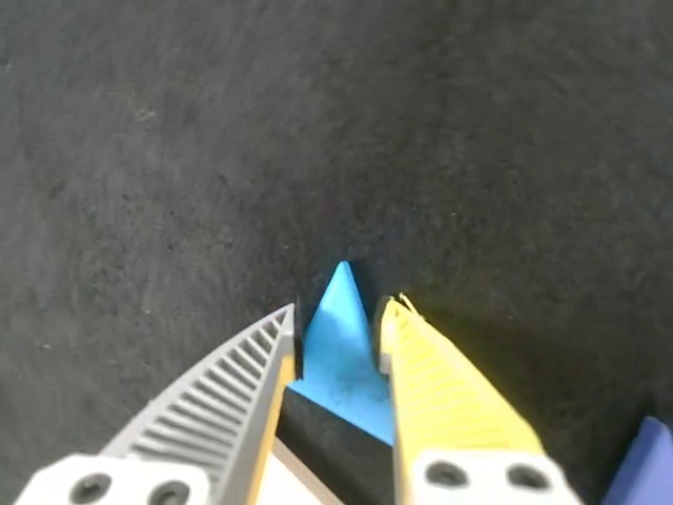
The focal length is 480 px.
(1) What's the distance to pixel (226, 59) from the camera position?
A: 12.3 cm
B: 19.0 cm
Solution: A
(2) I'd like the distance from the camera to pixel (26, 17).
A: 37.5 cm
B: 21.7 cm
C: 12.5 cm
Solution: C
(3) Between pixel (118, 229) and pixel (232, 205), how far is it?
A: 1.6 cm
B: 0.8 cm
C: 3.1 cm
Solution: C
